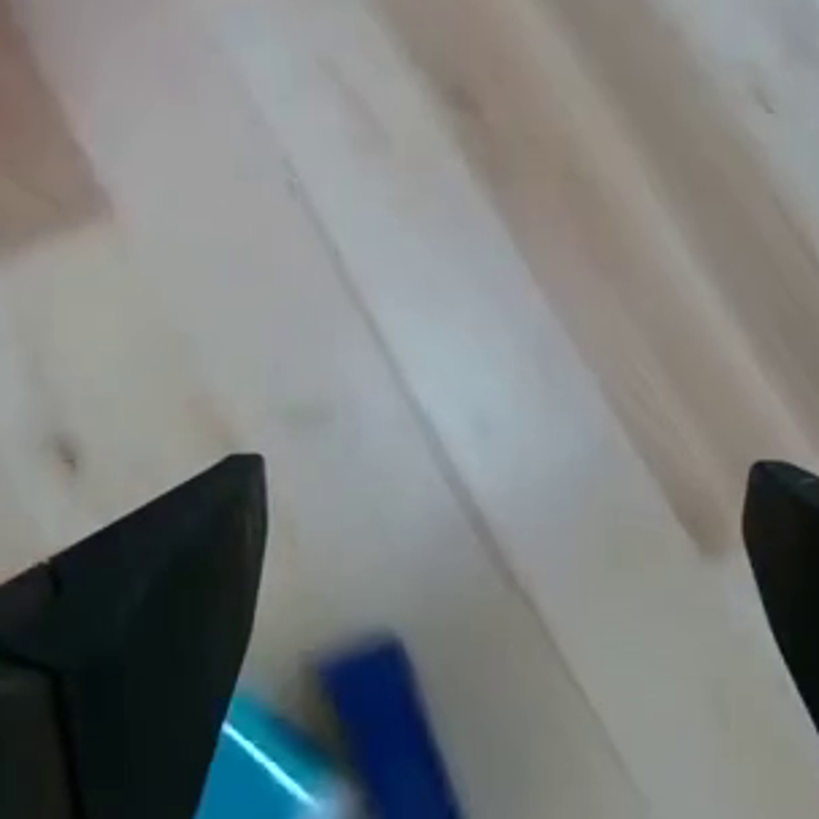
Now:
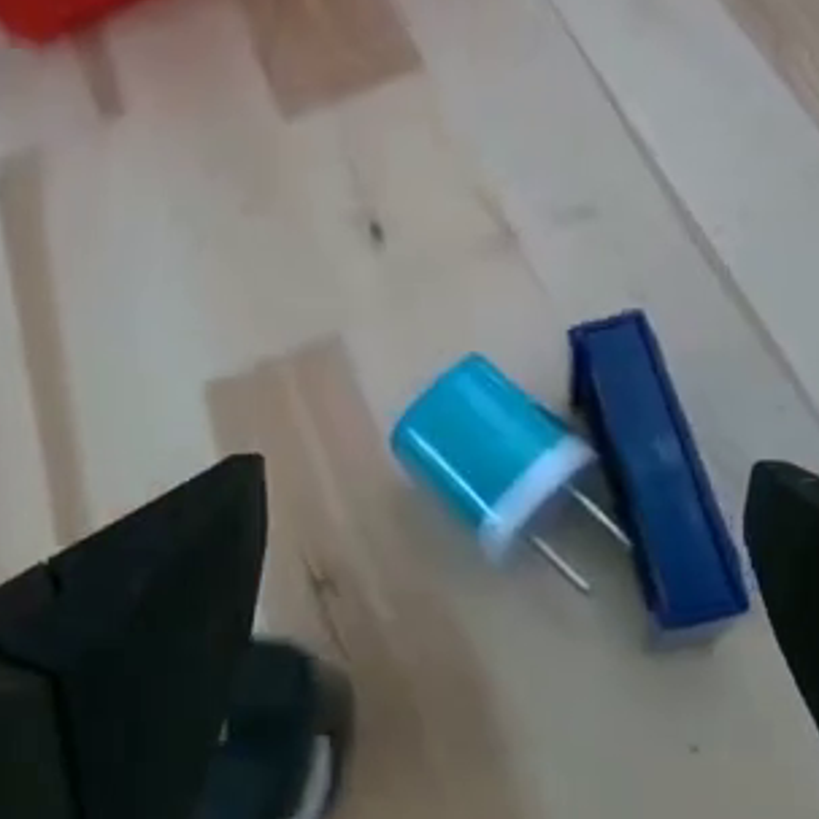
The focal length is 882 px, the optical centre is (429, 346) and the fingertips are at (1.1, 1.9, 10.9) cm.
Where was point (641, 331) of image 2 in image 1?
[397, 665]
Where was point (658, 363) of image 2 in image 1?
[415, 702]
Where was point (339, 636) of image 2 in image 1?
out of view
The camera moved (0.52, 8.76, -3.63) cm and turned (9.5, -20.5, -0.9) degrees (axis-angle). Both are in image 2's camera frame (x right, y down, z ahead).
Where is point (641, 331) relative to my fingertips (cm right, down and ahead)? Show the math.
Match in image 1: (397, 665)
Lens distortion: small
Without the rotation = (397, 665) rotated by (-9.5, 20.5, 0.9) degrees = (727, 870)
Disparity in y = 870 - 331 = 539 px
Pixels from centre = 870 - 346 = 524 px
Depth = (focal length · move down - pixels from centre · move ahead) / disparity = (882 · 8.76 - 524 · (-3.63)) / 539 = (7726.32 - (-1902.12)) / 539 = 9628.44 / 539 = 17.9 cm
Right of the camera = (x - centre x) · depth / focal length = (641 - 429) · 17.9 / 882 = 4.3 cm
Down from the camera = (y - centre y) · depth / focal length = (331 - 346) · 17.9 / 882 = -0.3 cm
Offset = (right, down, depth) - fingertips = (4.3, -0.3, 17.9) - (1.1, 1.9, 10.9) = (3.2, -2.2, 7.0) cm
Would the fingertips close on that exact spot? no
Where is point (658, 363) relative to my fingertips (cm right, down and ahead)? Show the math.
Match in image 1: (415, 702)
Lens distortion: small
Without the rotation = (415, 702) rotated by (-9.5, 20.5, 0.9) degrees = (750, 920)
Disparity in y = 920 - 363 = 557 px
Pixels from centre = 920 - 346 = 574 px
Depth = (focal length · move down - pixels from centre · move ahead) / disparity = (882 · 8.76 - 574 · (-3.63)) / 557 = (7726.32 - (-2083.62)) / 557 = 9809.94 / 557 = 17.6 cm
Right of the camera = (x - centre x) · depth / focal length = (658 - 429) · 17.6 / 882 = 4.6 cm
Down from the camera = (y - centre y) · depth / focal length = (363 - 346) · 17.6 / 882 = 0.3 cm
Offset = (right, down, depth) - fingertips = (4.6, 0.3, 17.6) - (1.1, 1.9, 10.9) = (3.5, -1.6, 6.7) cm
Would the fingertips close on that exact spot? no
